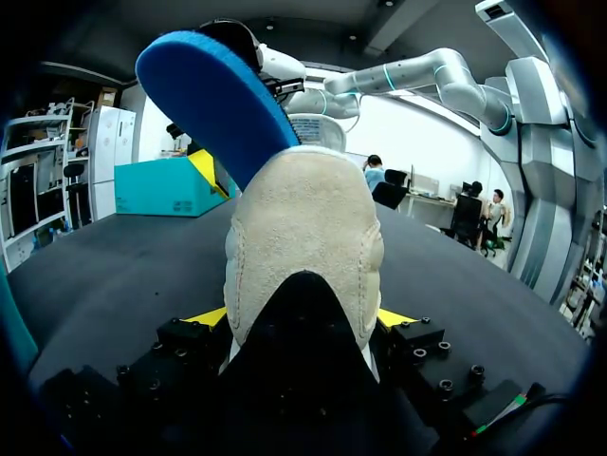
Q: Is it point (x=469, y=207) or point (x=447, y=249) that's farther from the camera?
A: point (x=469, y=207)
Q: From this vantage point, how far off is point (x=359, y=135) in centimetres?
A: 292
Q: What depth does the camera see point (x=165, y=321) at in centimetres?
A: 12
Q: Depth reading at point (x=328, y=72) in centimetres?
A: 234
Q: which one is more distant point (x=326, y=200) or point (x=355, y=157)
A: point (x=355, y=157)
Q: Measure the straight-line distance from point (x=355, y=157) to point (x=326, y=200). Use centimetres.
A: 325
Q: From point (x=328, y=72), how far is point (x=469, y=207) in centimetres?
A: 297
Q: How far is it from point (x=359, y=135) over to point (x=165, y=321) in centimetres?
A: 343
